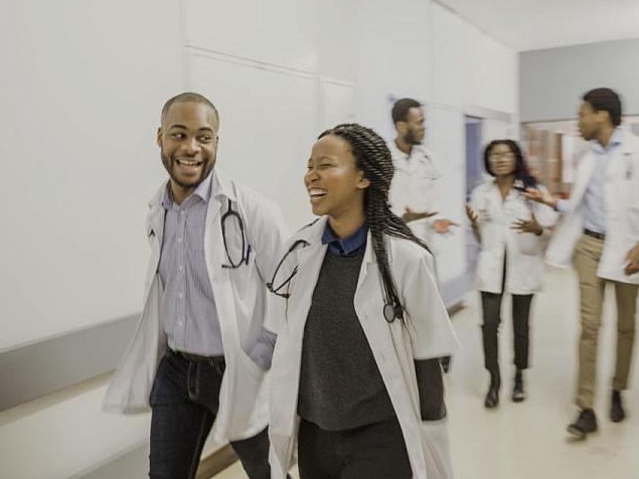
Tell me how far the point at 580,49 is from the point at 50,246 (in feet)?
30.6

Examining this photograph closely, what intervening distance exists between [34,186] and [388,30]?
3887 mm

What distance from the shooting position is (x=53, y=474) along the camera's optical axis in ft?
9.06

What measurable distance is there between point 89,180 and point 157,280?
2.72ft

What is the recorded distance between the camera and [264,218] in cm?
227

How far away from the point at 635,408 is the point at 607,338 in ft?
5.72

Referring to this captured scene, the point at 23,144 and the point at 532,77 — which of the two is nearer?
the point at 23,144

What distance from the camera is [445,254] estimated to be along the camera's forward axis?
7055mm

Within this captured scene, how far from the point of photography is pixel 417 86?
246 inches

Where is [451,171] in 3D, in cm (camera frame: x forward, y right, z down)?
(735, 148, -76)

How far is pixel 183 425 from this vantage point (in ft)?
7.09

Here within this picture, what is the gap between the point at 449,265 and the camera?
724 centimetres

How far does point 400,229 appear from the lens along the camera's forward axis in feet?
6.13

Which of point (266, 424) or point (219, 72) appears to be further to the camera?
point (219, 72)

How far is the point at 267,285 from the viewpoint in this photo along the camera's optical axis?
6.74ft

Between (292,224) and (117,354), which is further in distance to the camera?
(292,224)

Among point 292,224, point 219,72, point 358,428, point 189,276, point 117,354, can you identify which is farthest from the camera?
point 292,224

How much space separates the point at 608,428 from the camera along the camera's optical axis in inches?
150

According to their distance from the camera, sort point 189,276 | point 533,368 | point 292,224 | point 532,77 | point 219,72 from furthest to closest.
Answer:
point 532,77, point 533,368, point 292,224, point 219,72, point 189,276

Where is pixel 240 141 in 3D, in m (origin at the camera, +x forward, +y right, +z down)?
(3.76, -0.45, -0.55)

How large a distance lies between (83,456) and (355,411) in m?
1.72

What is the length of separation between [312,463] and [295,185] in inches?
106

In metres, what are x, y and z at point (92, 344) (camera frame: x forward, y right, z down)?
(2.83, -0.96, 0.45)
